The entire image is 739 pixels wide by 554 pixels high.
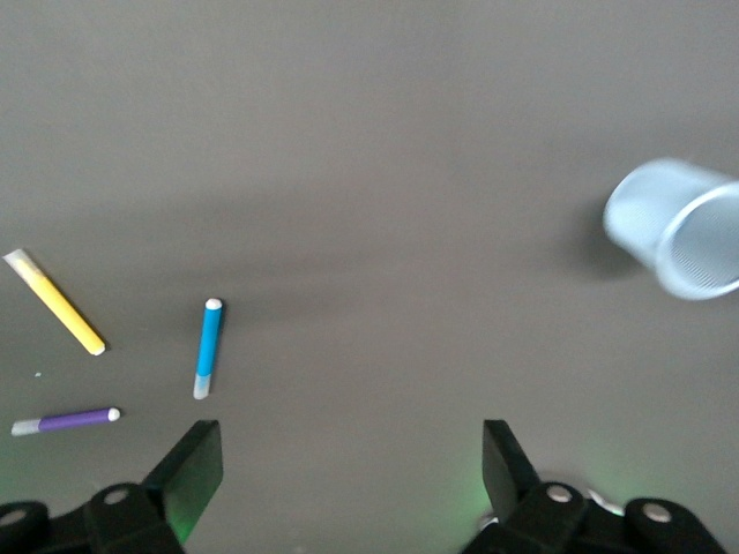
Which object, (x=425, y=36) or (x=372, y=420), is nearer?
(x=425, y=36)

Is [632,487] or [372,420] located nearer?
[372,420]

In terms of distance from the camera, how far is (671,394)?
0.53 meters

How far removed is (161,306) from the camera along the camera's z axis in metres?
0.47

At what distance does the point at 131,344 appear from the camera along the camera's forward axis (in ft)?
1.62

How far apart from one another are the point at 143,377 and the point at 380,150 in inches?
14.78

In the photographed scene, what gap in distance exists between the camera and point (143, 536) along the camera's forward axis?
85 millimetres

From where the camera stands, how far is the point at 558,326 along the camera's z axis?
48.1 cm

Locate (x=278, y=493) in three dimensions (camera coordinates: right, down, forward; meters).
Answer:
(-0.128, 0.294, 0.609)

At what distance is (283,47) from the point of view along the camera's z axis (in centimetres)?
35.7

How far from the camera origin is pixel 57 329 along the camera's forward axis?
484mm

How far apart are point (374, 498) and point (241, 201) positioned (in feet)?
1.45

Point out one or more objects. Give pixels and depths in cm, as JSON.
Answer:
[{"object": "blue marker", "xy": [207, 346], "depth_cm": 48.1}]

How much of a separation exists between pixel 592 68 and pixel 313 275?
307 mm

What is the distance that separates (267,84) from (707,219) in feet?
1.32

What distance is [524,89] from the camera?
0.37 meters

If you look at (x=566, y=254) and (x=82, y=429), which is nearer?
(x=566, y=254)

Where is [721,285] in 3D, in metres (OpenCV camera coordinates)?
(0.275, 0.005, 0.349)
